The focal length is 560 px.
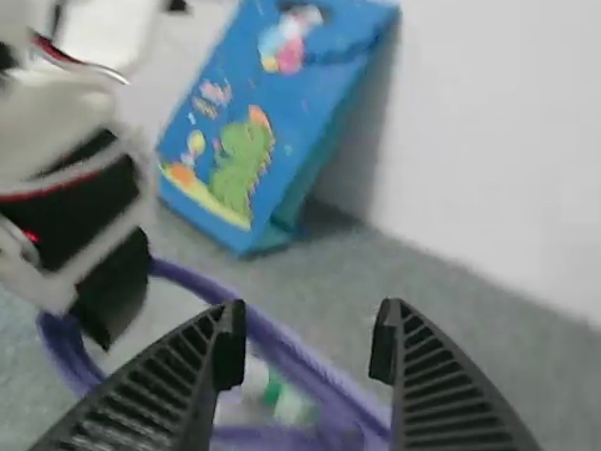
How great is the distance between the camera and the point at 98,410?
0.297 feet

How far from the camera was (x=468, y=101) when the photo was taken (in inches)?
18.17

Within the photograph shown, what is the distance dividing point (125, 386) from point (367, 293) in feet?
1.242

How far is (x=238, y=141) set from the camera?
53.2cm

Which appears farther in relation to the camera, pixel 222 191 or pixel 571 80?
pixel 222 191

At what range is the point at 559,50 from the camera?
40.3 cm

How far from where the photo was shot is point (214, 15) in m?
0.655

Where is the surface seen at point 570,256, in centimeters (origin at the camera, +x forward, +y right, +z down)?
(44.1, 20.9, 2.3)

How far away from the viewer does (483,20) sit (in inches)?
17.09

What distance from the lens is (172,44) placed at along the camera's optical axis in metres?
0.729

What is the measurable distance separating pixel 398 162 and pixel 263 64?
161mm

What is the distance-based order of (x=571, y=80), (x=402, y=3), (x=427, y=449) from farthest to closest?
(x=402, y=3)
(x=571, y=80)
(x=427, y=449)

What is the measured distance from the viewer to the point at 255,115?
0.527m

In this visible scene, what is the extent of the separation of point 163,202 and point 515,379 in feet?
1.212

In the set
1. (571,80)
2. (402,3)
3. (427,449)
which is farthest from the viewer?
(402,3)

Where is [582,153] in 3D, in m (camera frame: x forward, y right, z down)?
(0.412, 0.206, -0.052)

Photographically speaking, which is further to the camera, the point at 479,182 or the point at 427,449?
the point at 479,182

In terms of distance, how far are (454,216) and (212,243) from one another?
0.728ft

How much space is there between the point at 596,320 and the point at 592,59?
0.198m

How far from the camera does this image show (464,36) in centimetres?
44.8

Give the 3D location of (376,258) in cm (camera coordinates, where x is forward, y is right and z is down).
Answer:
(51.4, 6.9, 3.0)

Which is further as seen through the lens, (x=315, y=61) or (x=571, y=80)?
(x=315, y=61)

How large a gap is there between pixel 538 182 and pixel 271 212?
0.717 ft
